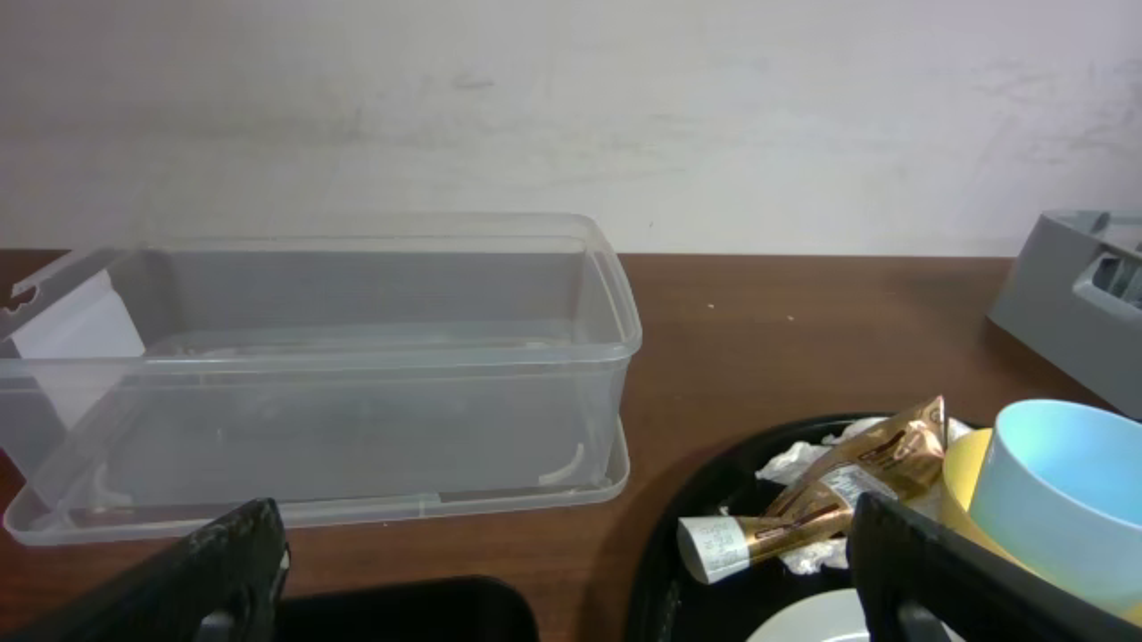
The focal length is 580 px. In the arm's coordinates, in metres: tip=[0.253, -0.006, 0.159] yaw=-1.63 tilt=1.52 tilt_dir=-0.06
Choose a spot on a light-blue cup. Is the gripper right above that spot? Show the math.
Light-blue cup: pixel (1057, 500)
Going straight down, the gripper lands: below the picture
Gap right in the picture ≈ 0.192 m
Gap up in the picture ≈ 0.095 m
Picture right, in the arm's axes = (cos(yaw), sin(yaw)) = (cos(-1.63), sin(-1.63)) = (-0.059, -0.998)
Picture up, in the arm's axes = (-sin(yaw), cos(yaw)) = (0.998, -0.059)
Move = gap right × picture right + gap up × picture up = 0.192 × (-0.059, -0.998) + 0.095 × (0.998, -0.059) = (0.083, -0.197) m
Target = tip + move = (0.253, -0.006) + (0.083, -0.197) = (0.336, -0.203) m
Distance to move = √(0.083² + (-0.197)²) = 0.214 m
Lined up (within 0.02 m)? 0.214 ≥ 0.02, so no
